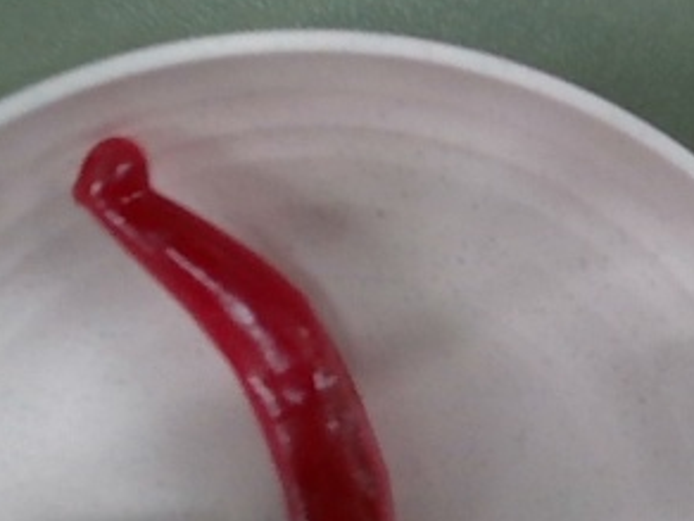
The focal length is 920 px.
**Question:** depth of pixel <174, 93>
Reply in plain English.
**Answer:** 0.136 meters, roughly.

**Question:** What's the camera depth reading for pixel <509, 46>? Reply in plain English.
**Answer:** Somewhere near 0.155 meters.

**Question:** Compute the depth of pixel <500, 210> in camera coordinates. Reply in plain English.
**Answer:** Its depth is about 0.152 meters.

